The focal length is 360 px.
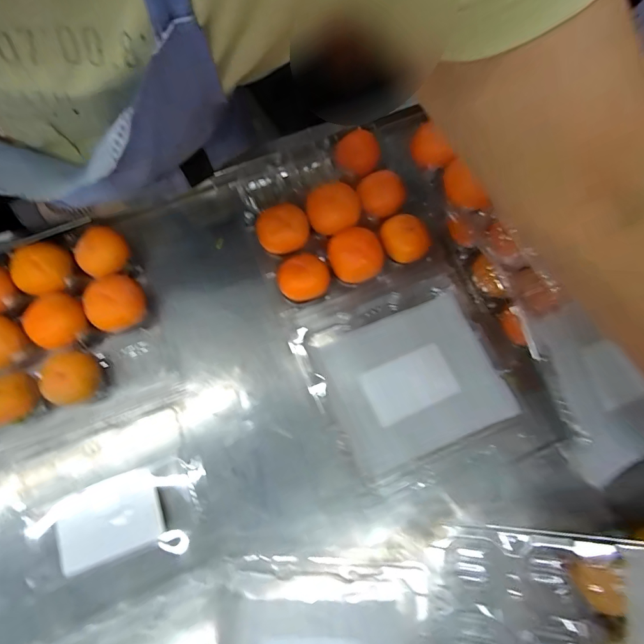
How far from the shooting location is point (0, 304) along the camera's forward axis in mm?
362

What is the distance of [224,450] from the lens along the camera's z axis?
15.01 inches

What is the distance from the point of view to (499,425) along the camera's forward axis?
0.394 m

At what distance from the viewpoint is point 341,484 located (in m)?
0.371

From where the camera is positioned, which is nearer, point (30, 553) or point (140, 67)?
point (140, 67)

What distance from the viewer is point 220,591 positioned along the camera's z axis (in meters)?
0.334

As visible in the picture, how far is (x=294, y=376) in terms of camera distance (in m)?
0.405

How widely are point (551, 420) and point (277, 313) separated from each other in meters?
0.314

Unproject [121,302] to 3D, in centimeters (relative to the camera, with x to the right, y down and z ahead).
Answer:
(-21.2, -1.9, 36.7)

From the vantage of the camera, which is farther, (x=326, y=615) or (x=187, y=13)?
(x=326, y=615)

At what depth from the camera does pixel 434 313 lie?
1.411ft

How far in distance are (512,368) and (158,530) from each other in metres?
0.400

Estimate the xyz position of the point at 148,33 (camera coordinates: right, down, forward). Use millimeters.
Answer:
(-84, -138, 170)

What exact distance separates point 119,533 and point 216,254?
1.028ft

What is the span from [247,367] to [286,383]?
0.048 metres

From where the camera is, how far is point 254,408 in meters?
0.393

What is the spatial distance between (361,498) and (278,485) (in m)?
0.087

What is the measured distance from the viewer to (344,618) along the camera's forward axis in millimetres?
351

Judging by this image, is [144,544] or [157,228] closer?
[144,544]

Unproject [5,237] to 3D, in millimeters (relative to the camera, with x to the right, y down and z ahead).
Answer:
(-365, -97, 394)

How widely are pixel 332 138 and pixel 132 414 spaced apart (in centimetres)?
40.8
